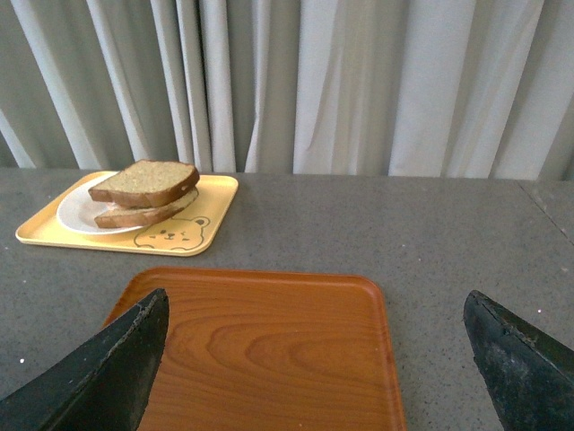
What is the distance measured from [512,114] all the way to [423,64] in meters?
0.189

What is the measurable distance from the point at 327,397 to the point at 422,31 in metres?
0.514

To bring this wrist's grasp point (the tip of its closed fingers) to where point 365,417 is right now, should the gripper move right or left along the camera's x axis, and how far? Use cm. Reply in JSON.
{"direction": "right", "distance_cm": 6.0}

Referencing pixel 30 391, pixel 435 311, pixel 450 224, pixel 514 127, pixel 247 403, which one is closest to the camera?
pixel 30 391

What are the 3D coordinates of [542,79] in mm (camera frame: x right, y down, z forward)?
(404, -222, 560)

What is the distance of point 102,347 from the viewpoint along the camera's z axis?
73 mm

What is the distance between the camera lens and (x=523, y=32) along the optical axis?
0.508 metres

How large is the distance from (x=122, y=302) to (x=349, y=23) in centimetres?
49.6

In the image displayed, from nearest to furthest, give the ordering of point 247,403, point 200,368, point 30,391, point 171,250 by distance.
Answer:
1. point 30,391
2. point 247,403
3. point 200,368
4. point 171,250

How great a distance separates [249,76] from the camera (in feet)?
2.017

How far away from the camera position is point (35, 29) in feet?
1.932

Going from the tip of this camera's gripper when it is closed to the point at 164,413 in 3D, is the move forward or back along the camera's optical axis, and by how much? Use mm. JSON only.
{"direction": "forward", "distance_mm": 215}

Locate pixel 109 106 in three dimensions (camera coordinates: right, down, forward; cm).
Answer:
(-34.5, -22.1, 69.0)

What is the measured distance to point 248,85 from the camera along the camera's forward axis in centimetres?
62.4

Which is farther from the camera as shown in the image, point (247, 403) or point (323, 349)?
point (323, 349)

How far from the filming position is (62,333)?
397 mm

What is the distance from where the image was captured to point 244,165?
2.367 feet

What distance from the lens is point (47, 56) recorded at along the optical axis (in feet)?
2.010

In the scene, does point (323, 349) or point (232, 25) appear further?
point (232, 25)

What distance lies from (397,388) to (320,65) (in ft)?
1.512

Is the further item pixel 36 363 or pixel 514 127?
pixel 514 127

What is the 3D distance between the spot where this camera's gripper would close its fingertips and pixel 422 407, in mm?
285

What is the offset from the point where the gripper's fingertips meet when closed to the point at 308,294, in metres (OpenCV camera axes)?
(0.017, 0.068, 0.332)

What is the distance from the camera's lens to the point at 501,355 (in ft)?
0.272

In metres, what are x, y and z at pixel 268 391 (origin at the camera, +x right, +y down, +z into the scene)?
(-0.017, 0.160, 0.331)

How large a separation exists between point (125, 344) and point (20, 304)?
46.8cm

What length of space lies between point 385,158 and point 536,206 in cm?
26.7
